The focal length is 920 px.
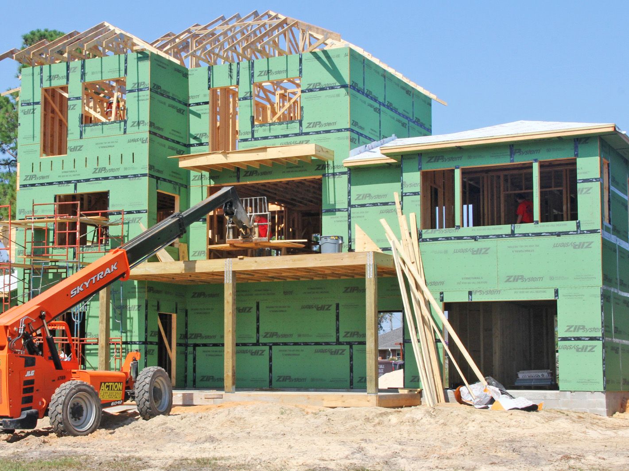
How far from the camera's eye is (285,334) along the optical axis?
26047 mm

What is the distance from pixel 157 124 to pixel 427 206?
8176 millimetres

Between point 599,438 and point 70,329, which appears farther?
point 70,329

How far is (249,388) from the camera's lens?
84.2 ft

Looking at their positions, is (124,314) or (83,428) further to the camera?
(124,314)

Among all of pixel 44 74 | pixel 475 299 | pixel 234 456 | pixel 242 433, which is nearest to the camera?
pixel 234 456

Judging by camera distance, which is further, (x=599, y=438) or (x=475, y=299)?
(x=475, y=299)

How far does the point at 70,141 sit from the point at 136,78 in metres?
2.81

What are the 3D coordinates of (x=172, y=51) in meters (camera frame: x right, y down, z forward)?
(-4.38, -5.70, 28.42)

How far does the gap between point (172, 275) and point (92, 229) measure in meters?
3.64

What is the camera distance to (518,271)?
22611 mm

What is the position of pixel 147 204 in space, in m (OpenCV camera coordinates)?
(-4.73, -0.86, 25.97)

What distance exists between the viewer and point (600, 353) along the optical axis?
21.7m

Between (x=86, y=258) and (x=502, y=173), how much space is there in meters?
12.2

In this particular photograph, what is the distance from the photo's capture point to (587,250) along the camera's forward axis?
22098 mm

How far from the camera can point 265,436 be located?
57.7 feet

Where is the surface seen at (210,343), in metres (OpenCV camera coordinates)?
(-3.04, 3.17, 26.96)

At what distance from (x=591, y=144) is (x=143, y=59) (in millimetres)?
12621

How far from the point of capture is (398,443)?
16.7 m

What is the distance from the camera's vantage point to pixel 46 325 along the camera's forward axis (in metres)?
16.9

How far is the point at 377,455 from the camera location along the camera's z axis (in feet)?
49.6

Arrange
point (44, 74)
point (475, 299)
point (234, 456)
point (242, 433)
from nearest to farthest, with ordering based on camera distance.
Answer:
point (234, 456), point (242, 433), point (475, 299), point (44, 74)

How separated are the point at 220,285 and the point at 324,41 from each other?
7.71 meters
